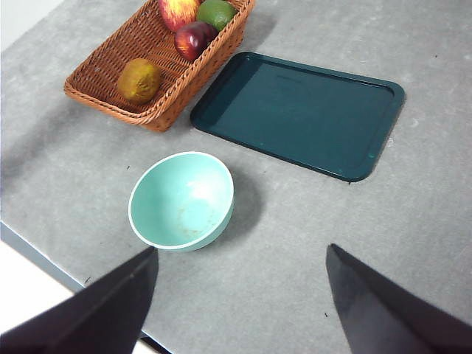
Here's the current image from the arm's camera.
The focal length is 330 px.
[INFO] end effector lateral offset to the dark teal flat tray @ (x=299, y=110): 78 millimetres to the right
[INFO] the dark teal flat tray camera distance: 457 millimetres
